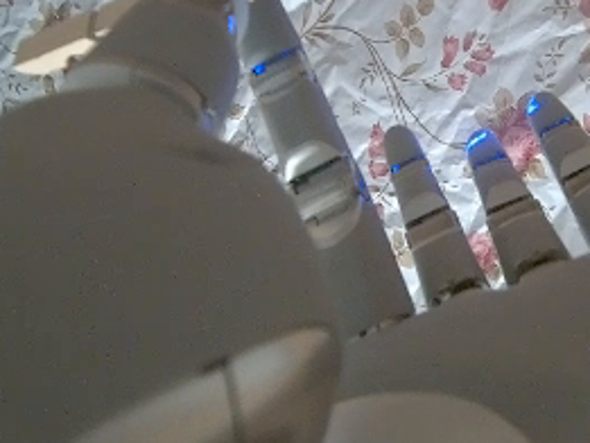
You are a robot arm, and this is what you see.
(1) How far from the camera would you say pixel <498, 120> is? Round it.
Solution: approximately 19 in
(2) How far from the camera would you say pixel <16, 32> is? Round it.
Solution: approximately 29 in
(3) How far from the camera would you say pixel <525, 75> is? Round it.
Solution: approximately 18 in
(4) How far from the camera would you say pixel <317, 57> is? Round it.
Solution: approximately 22 in
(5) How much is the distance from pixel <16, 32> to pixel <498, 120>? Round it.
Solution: approximately 24 in
